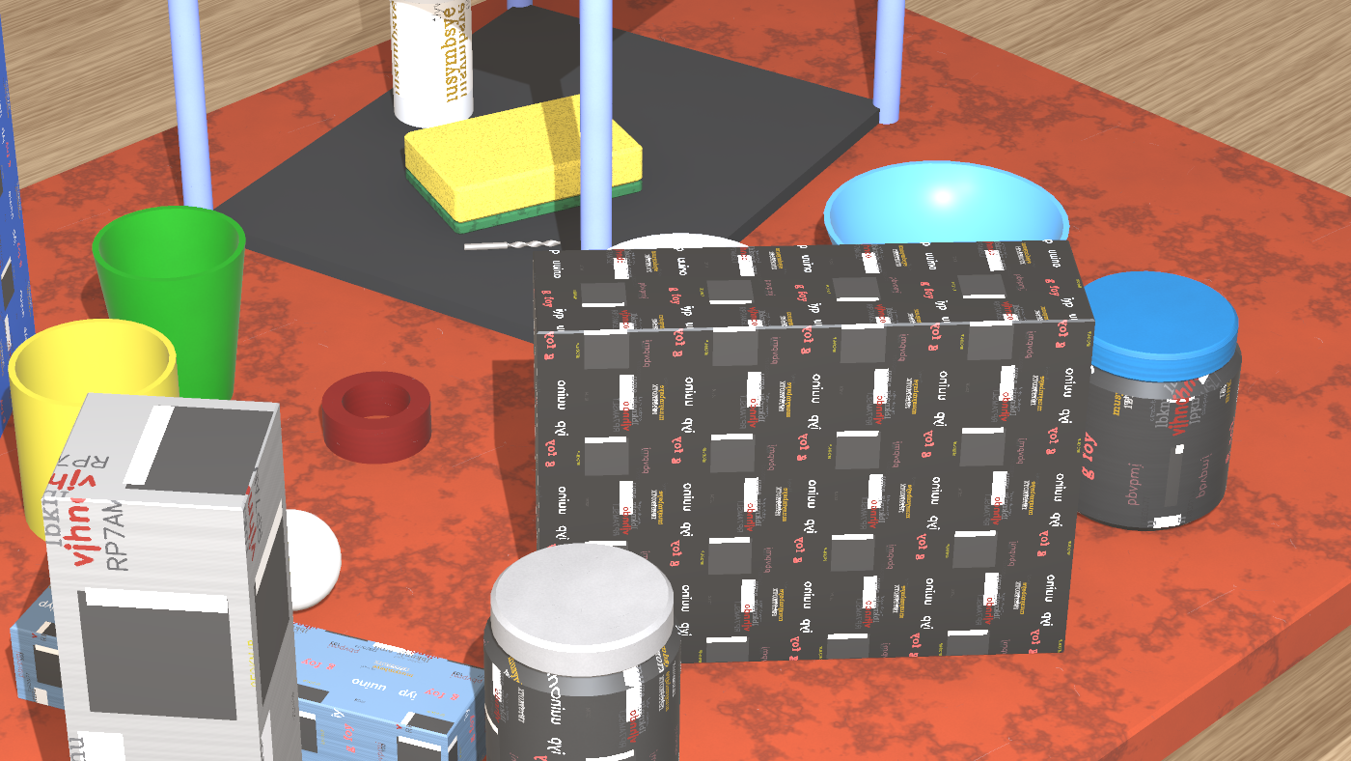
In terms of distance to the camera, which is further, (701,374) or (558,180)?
(558,180)

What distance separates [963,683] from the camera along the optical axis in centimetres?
136.1

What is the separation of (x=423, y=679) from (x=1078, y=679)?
0.279 meters

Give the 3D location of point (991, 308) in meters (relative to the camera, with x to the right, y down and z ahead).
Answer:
(0.127, -0.029, 1.296)

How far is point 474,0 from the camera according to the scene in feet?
12.544

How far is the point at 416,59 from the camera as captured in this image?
1.733 m

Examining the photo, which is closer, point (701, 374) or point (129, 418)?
point (129, 418)

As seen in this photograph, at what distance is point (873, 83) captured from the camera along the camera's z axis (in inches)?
70.05

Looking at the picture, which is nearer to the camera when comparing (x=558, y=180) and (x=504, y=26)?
(x=558, y=180)

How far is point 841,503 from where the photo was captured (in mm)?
1330

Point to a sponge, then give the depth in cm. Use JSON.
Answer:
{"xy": [511, 164], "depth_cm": 166.4}

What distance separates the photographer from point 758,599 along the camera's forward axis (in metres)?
1.353

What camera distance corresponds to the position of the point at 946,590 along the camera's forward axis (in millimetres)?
1357

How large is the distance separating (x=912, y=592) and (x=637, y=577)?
16.7cm

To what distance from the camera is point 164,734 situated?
1168 millimetres

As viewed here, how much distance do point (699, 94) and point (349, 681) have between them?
58.7cm

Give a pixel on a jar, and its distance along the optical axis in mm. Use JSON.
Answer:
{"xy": [582, 659], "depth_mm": 1199}

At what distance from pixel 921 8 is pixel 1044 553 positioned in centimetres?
252.6

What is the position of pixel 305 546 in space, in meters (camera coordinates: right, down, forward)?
(-0.157, 0.070, 1.373)
